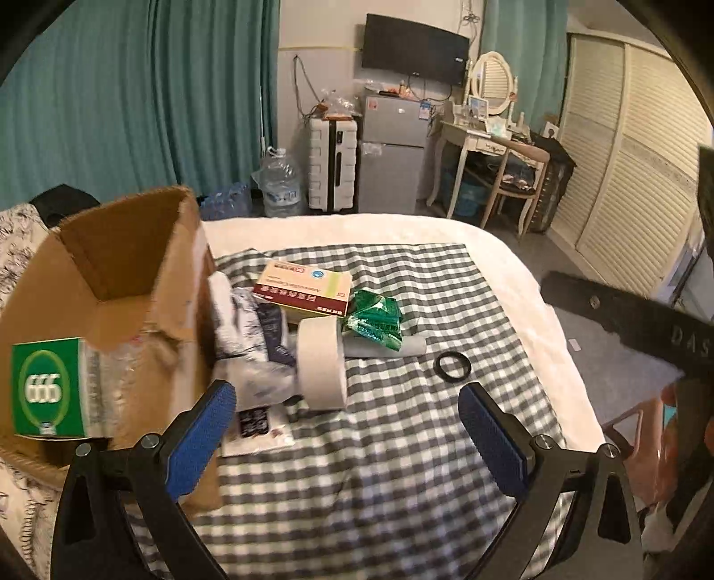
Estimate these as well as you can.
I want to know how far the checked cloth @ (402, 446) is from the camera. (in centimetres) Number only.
20.9
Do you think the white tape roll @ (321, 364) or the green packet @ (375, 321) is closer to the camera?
white tape roll
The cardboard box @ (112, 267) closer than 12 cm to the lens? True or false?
False.
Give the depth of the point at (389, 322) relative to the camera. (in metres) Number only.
0.265
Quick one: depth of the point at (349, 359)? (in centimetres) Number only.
27.1
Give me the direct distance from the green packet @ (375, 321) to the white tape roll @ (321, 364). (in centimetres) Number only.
9.0
